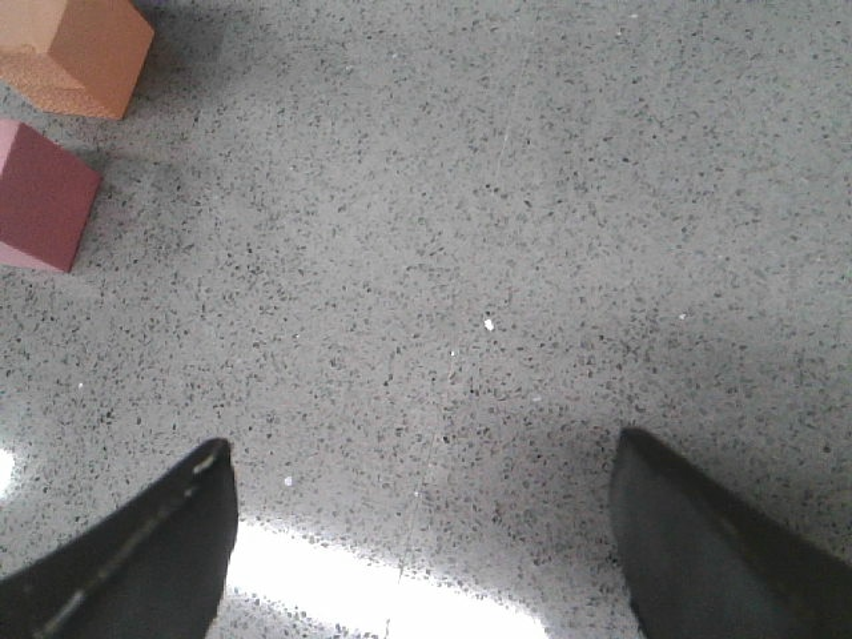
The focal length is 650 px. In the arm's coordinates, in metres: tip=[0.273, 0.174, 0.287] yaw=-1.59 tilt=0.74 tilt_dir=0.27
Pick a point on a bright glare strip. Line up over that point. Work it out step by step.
Bright glare strip: pixel (321, 579)
Where the gripper would land: (544, 517)
Gap right in the picture ≈ -0.098 m
Gap up in the picture ≈ -0.023 m
Picture right, in the arm's axes = (cos(yaw), sin(yaw)) = (cos(-1.59), sin(-1.59)) = (-0.019, -1.000)
Picture up, in the arm's axes = (-sin(yaw), cos(yaw)) = (1.000, -0.019)
Move = gap right * picture right + gap up * picture up = -0.098 * (-0.019, -1.000) + (-0.023) * (1.000, -0.019) = (-0.021, 0.098) m
Target = tip + move = (0.273, 0.174) + (-0.021, 0.098) = (0.252, 0.272) m
Length of the move = sqrt((-0.021)^2 + 0.098^2) = 0.100 m
Lined up to begin with (within 0.02 m)? 0.100 >= 0.02, so no
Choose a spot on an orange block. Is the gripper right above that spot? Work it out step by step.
Orange block: pixel (72, 53)
Where the gripper would land: (544, 517)
Gap right in the picture ≈ -0.217 m
Gap up in the picture ≈ 0.233 m
Picture right, in the arm's axes = (cos(yaw), sin(yaw)) = (cos(-1.59), sin(-1.59)) = (-0.019, -1.000)
Picture up, in the arm's axes = (-sin(yaw), cos(yaw)) = (1.000, -0.019)
Move = gap right * picture right + gap up * picture up = -0.217 * (-0.019, -1.000) + 0.233 * (1.000, -0.019) = (0.237, 0.213) m
Target = tip + move = (0.273, 0.174) + (0.237, 0.213) = (0.510, 0.387) m
Length of the move = sqrt(0.237^2 + 0.213^2) = 0.319 m
Lined up (within 0.02 m)? 0.319 >= 0.02, so no
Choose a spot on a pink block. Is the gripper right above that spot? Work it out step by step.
Pink block: pixel (48, 189)
Where the gripper would land: (544, 517)
Gap right in the picture ≈ -0.233 m
Gap up in the picture ≈ 0.166 m
Picture right, in the arm's axes = (cos(yaw), sin(yaw)) = (cos(-1.59), sin(-1.59)) = (-0.019, -1.000)
Picture up, in the arm's axes = (-sin(yaw), cos(yaw)) = (1.000, -0.019)
Move = gap right * picture right + gap up * picture up = -0.233 * (-0.019, -1.000) + 0.166 * (1.000, -0.019) = (0.170, 0.230) m
Target = tip + move = (0.273, 0.174) + (0.170, 0.230) = (0.443, 0.404) m
Length of the move = sqrt(0.170^2 + 0.230^2) = 0.286 m
Lined up (within 0.02 m)? 0.286 >= 0.02, so no
